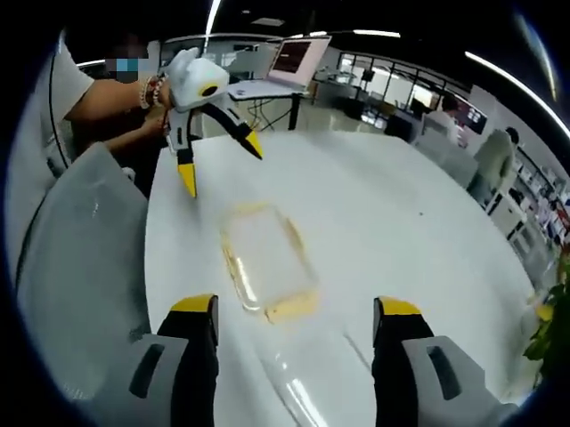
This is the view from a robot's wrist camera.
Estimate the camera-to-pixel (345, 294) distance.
Approximately 241 mm
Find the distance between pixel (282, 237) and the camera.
Approximately 297 mm
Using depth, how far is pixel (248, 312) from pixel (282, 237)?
Approximately 131 mm
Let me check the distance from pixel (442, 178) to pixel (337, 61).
Approximately 5616 mm
